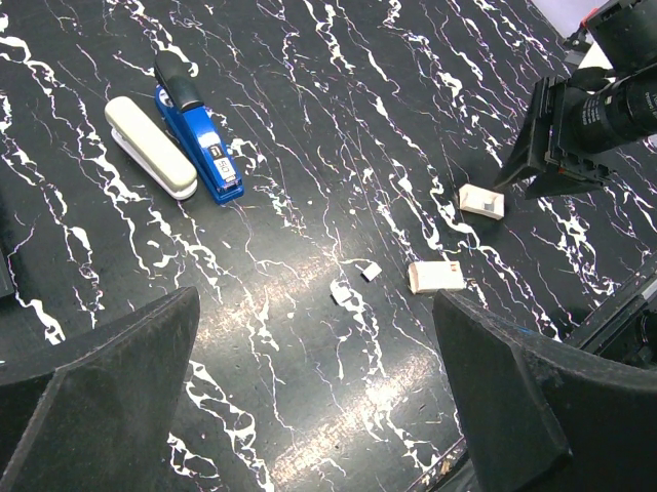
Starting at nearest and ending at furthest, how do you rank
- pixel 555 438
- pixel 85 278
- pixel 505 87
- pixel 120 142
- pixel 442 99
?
pixel 555 438 → pixel 85 278 → pixel 120 142 → pixel 442 99 → pixel 505 87

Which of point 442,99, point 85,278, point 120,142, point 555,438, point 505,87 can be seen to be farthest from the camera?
point 505,87

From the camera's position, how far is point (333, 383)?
0.387 m

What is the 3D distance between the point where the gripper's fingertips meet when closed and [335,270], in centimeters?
27.6

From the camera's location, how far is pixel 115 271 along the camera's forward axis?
0.372 metres

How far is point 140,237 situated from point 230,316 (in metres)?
0.116

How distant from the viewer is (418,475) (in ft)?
1.244

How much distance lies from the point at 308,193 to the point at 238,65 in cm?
18.3

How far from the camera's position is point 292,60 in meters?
0.500

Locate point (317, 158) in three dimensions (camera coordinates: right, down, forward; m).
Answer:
(-0.004, -0.105, 0.464)

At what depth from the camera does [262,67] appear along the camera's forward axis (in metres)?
0.486

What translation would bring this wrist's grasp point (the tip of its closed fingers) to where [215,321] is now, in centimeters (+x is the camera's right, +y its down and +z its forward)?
(-9.8, 5.0, 23.0)

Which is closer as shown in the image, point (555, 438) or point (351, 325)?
point (555, 438)

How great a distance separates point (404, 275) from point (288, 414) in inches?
7.42

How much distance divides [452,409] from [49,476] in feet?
1.320

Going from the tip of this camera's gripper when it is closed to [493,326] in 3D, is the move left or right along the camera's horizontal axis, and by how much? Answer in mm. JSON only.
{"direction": "right", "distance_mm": 46}

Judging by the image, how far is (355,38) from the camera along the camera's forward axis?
0.538 metres

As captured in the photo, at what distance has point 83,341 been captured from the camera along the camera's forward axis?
0.299 ft

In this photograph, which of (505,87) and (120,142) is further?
(505,87)

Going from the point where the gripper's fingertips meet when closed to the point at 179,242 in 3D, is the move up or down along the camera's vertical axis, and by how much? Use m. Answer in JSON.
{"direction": "up", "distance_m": 0.025}

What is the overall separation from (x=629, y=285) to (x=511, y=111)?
0.919 ft

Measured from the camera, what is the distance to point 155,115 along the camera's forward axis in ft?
1.421

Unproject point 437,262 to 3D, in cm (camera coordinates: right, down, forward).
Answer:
(12.7, 1.5, 43.7)

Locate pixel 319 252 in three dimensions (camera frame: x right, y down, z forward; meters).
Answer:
(-0.001, 0.004, 0.427)

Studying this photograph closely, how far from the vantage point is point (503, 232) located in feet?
1.621

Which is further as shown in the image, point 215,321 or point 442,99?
point 442,99
